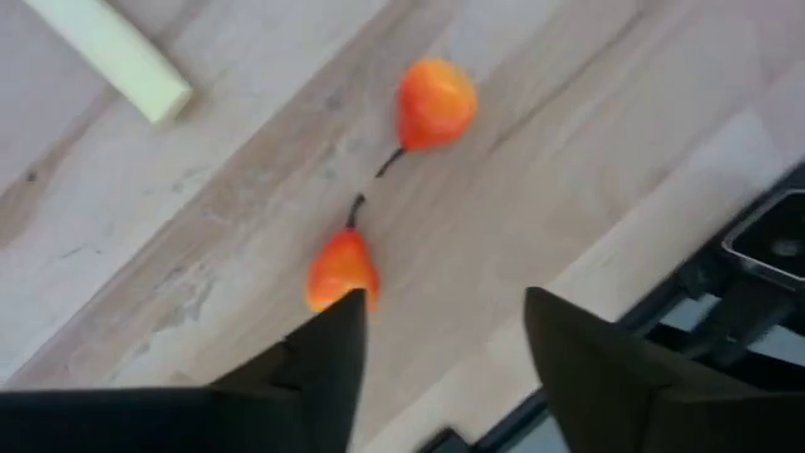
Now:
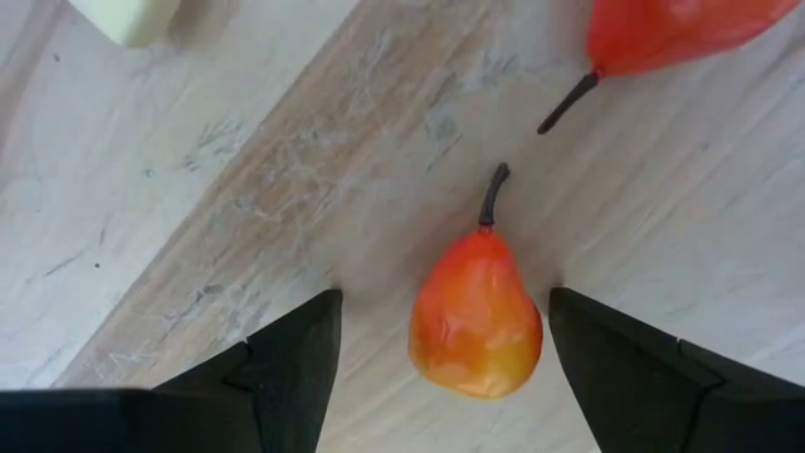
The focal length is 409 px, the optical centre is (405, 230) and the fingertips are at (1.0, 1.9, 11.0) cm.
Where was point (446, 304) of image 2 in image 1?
[327, 271]
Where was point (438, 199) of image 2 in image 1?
[325, 212]
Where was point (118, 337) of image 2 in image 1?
[105, 306]
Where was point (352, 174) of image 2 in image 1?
[276, 196]
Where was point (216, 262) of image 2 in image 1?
[185, 250]
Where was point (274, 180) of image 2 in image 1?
[228, 198]
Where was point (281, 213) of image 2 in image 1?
[231, 218]
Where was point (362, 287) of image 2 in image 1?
[280, 266]
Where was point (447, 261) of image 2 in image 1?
[327, 244]
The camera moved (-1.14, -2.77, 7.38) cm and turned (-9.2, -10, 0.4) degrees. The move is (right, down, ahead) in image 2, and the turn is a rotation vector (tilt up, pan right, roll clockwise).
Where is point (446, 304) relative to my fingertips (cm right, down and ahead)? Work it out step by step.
Match in image 1: (327, 271)
Lens distortion: small
Corrected for the turn = (327, 271) rotated by (9.2, 10, -0.4) degrees = (400, 205)
Parallax in y = 205 − 304 = -99 px
Pixels from centre = 205 − 230 = -25 px
Depth = (focal length × move down − pixels from centre × move ahead) / parallax = (409 × (-2.77) − (-25) × 7.38) / (-99) = (-1132.93 − (-184.5)) / (-99) = -948.43 / (-99) = 9.6 cm
Right of the camera = (x − centre x) × depth / focal length = (446 − 405) × 9.6 / 409 = 1.0 cm
Down from the camera = (y − centre y) × depth / focal length = (304 − 230) × 9.6 / 409 = 1.7 cm
From the fingertips = (right, down, depth) − fingertips = (1.0, 1.7, 9.6) − (1.0, 1.9, 11.0) = (0.0, -0.2, -1.4) cm
Would the fingertips close on that exact spot? yes
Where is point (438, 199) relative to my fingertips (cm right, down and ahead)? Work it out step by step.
Match in image 1: (325, 212)
Lens distortion: small
Corrected for the turn = (325, 212) rotated by (9.2, 10, -0.4) degrees = (396, 146)
Parallax in y = 146 − 199 = -53 px
Pixels from centre = 146 − 230 = -84 px
Depth = (focal length × move down − pixels from centre × move ahead) / parallax = (409 × (-2.77) − (-84) × 7.38) / (-53) = (-1132.93 − (-619.92)) / (-53) = -513.01 / (-53) = 9.7 cm
Right of the camera = (x − centre x) × depth / focal length = (438 − 405) × 9.7 / 409 = 0.8 cm
Down from the camera = (y − centre y) × depth / focal length = (199 − 230) × 9.7 / 409 = -0.7 cm
From the fingertips = (right, down, depth) − fingertips = (0.8, -0.7, 9.7) − (1.0, 1.9, 11.0) = (-0.2, -2.6, -1.3) cm
Would the fingertips close on that exact spot? no
